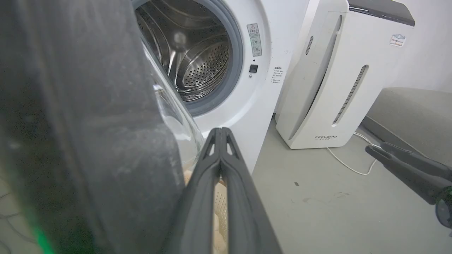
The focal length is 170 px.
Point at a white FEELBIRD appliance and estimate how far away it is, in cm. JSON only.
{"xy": [328, 88], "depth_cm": 73.3}
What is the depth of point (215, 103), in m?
0.53
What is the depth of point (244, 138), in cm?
60.3
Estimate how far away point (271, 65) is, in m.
0.47
